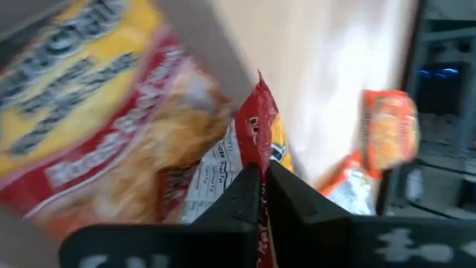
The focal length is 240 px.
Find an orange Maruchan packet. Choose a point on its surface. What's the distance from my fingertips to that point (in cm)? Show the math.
Where the fingertips would meet: pixel (259, 175), depth ≈ 10.9 cm
Orange Maruchan packet: pixel (390, 135), depth ≈ 37.5 cm
Forward = object depth - fingertip depth = 37.5 - 10.9 = 26.6 cm
Right of the fingertips ≈ 23.1 cm
Down from the fingertips ≈ -1.8 cm
Total distance = √(forward² + right² + down²) = √(26.6² + 23.1² + (-1.8)²) = 35.3 cm
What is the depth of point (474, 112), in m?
2.274
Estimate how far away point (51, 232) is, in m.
0.148
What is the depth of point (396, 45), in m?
0.399
